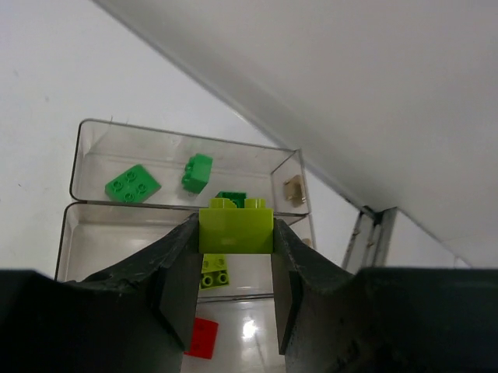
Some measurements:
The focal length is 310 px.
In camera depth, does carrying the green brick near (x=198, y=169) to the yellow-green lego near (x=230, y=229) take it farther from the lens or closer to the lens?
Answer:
Closer
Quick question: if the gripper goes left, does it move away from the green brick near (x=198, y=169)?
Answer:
No
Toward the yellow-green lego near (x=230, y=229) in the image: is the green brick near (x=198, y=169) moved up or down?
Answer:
Down
